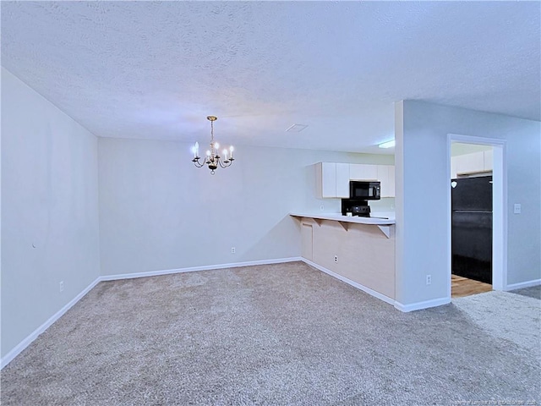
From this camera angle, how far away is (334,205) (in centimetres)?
570

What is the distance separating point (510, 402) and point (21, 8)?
11.9 feet

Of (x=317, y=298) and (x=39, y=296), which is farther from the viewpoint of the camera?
(x=317, y=298)

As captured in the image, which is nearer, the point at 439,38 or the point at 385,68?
the point at 439,38

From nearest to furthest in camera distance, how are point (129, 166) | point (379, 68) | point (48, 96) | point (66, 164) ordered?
point (379, 68), point (48, 96), point (66, 164), point (129, 166)

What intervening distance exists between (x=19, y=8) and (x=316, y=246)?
449cm

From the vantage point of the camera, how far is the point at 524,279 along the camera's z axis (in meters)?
3.64

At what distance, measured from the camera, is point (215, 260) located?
4883 mm

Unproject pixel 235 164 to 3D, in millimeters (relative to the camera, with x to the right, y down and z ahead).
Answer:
(-676, -741, 4961)

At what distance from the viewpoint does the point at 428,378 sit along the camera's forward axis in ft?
5.85

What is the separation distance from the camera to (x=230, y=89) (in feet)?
8.16

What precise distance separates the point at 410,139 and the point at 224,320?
111 inches

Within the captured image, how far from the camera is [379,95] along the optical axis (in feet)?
8.77

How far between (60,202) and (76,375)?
6.32ft

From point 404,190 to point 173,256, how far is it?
3.84m

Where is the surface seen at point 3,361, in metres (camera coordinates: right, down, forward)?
(-2.05, 1.22, 1.98)

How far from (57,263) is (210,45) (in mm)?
2825

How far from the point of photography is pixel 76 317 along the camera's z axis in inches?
112

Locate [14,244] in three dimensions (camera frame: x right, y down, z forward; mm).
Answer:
(-2158, 346, 2172)

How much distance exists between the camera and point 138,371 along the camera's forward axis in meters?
1.91

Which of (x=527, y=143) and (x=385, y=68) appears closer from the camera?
(x=385, y=68)

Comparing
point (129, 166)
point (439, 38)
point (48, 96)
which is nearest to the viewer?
point (439, 38)

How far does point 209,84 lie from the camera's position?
2365mm
